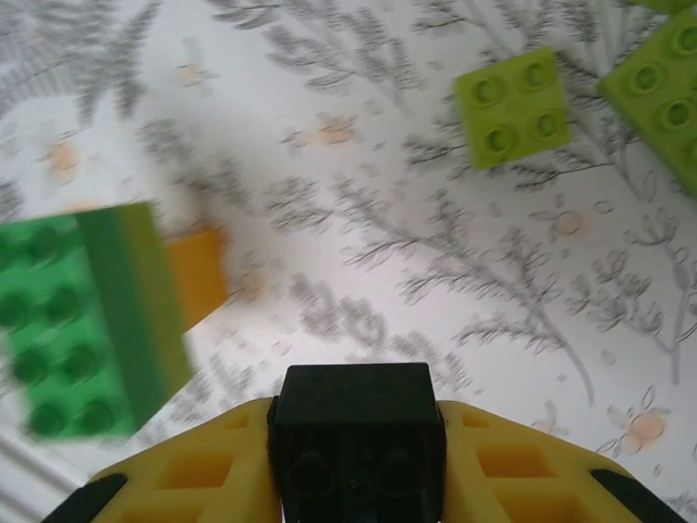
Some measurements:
Question: The black brick at x=357, y=414 or the larger lime brick at x=664, y=98, farther from camera?
Answer: The larger lime brick is the farther one.

Question: I'd like to know the distance between the black brick at x=357, y=414 and the carrot at x=198, y=277.
Answer: About 11.1 cm apart.

Question: Does the lime two-by-two brick at x=512, y=106 or the carrot at x=198, y=277 sit farther from the camera?
Answer: The carrot lies farther out.

Question: Camera distance of the surface at x=24, y=452?
Answer: 22.3 cm, roughly.

Question: How far away from the viewer does the surface at x=450, y=208 sit?
Answer: Looks like 16.7 cm.

Question: Give me the direct distance from the lime two-by-two brick at x=512, y=106 to the surface at x=24, y=452.
Answer: roughly 28.5 cm

Question: How far from the larger lime brick at x=664, y=98 is the surface at x=223, y=320?
Answer: I get 18.7 cm.

Question: From this vantage point, how far off is the surface at x=198, y=111?
Answer: Approximately 17.1 cm.

